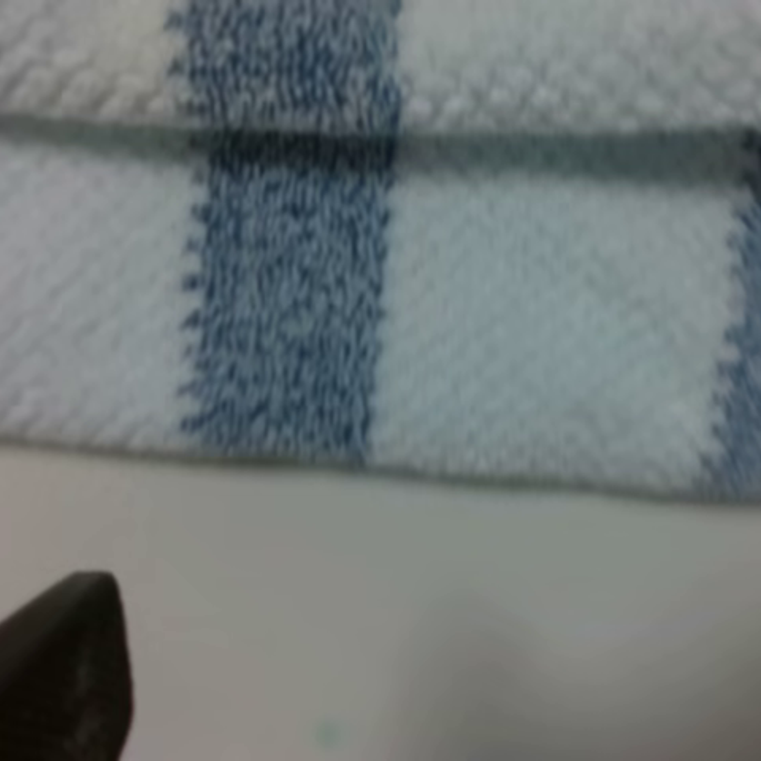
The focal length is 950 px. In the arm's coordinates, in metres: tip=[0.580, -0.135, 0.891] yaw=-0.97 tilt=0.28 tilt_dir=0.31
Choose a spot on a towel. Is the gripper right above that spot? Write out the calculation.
Towel: at (547, 241)
Spot straight below the gripper: (439, 445)
Error right in the picture ≈ 0.028 m
Error up in the picture ≈ 0.052 m
Picture right, in the arm's axes = (cos(yaw), sin(yaw)) = (cos(-0.97), sin(-0.97)) = (0.565, -0.825)
Picture up, in the arm's axes = (-sin(yaw), cos(yaw)) = (0.825, 0.565)
Move = error right · picture right + error up · picture up = 0.028 · (0.565, -0.825) + 0.052 · (0.825, 0.565) = (0.059, 0.006) m
New position = tip + move = (0.580, -0.135) + (0.059, 0.006) = (0.639, -0.129) m
Length of the move = √(0.059² + 0.006²) = 0.059 m
Lined up (within 0.02 m)? 0.059 ≥ 0.02, so no
